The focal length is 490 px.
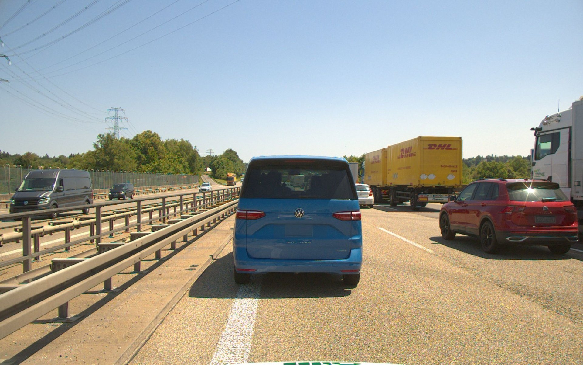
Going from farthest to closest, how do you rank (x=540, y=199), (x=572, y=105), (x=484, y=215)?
(x=572, y=105) → (x=484, y=215) → (x=540, y=199)

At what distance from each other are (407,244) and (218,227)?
20.7 ft

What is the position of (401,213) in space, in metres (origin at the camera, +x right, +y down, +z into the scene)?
(5.54, 1.68, 25.76)

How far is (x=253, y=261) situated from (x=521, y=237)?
21.1 ft

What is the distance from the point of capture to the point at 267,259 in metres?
6.69

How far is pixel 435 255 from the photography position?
10.5m

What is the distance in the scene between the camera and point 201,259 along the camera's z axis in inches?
362

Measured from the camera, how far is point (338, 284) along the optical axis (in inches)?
284

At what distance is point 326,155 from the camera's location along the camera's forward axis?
7404 mm

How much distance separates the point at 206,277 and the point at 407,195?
27001 millimetres

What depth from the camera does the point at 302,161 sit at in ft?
22.2

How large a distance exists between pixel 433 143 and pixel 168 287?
23.3 meters

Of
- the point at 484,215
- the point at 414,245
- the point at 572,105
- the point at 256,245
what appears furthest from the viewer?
the point at 572,105

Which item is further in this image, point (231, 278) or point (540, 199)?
point (540, 199)

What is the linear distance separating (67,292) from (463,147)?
26340 mm

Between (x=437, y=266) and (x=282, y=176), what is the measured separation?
3.44m

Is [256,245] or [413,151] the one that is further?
[413,151]

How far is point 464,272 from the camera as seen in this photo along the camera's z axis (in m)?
8.56

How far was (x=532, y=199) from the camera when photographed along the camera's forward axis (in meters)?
10.3

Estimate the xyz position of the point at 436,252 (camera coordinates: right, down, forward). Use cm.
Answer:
(314, 156, 1097)

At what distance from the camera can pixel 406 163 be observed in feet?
98.7

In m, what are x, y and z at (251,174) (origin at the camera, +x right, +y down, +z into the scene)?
(-0.62, -0.07, 6.75)

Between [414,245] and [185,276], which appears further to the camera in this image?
[414,245]
